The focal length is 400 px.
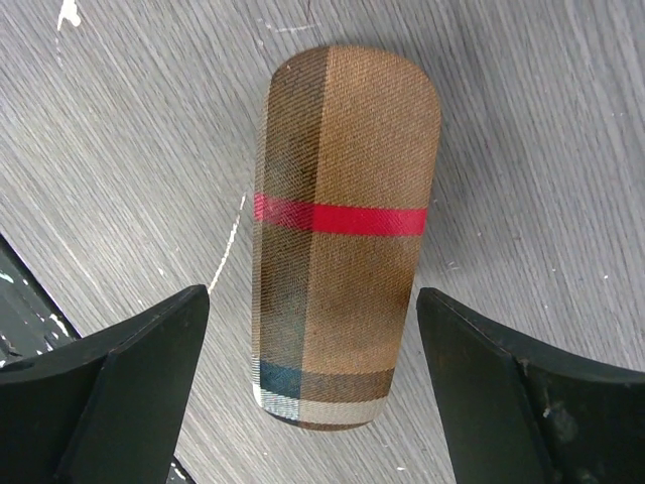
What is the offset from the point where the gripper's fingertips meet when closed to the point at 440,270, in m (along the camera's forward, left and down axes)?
(0.023, -0.056, -0.007)

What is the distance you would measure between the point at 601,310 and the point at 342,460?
0.507 ft

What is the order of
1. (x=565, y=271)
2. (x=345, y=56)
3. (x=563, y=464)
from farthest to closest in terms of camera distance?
1. (x=565, y=271)
2. (x=345, y=56)
3. (x=563, y=464)

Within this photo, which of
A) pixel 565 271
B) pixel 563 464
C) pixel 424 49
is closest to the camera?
pixel 563 464

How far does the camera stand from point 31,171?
18.1 centimetres

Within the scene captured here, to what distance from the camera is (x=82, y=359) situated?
0.078m

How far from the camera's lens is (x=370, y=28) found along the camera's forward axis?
0.460 ft

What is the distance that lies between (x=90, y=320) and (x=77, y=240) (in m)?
0.046

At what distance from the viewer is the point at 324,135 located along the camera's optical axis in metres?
0.121

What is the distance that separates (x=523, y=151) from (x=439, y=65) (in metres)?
0.046

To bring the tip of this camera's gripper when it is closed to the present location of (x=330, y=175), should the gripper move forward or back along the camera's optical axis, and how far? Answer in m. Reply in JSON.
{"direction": "back", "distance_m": 0.025}

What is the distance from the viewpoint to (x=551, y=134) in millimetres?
146

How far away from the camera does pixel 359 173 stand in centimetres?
12.5

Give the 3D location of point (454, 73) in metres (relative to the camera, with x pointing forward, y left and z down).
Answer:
(0.142, -0.050, -0.063)

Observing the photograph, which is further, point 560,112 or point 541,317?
point 541,317

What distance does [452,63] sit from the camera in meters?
0.141

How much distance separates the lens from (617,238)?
0.515ft

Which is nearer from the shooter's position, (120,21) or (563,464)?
(563,464)

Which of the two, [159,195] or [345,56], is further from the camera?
[159,195]

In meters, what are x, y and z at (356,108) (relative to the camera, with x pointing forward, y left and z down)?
(0.119, -0.012, -0.042)

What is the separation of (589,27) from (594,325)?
0.120 meters

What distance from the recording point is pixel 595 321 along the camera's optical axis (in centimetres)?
17.2

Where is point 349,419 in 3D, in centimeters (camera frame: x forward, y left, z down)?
(17.1, -1.4, 7.5)

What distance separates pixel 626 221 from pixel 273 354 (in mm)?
148

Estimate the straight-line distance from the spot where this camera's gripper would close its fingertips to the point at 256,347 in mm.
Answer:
33

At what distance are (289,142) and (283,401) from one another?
107 mm

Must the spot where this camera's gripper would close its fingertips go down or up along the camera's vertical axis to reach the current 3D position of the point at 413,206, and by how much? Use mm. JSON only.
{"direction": "up", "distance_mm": 31}
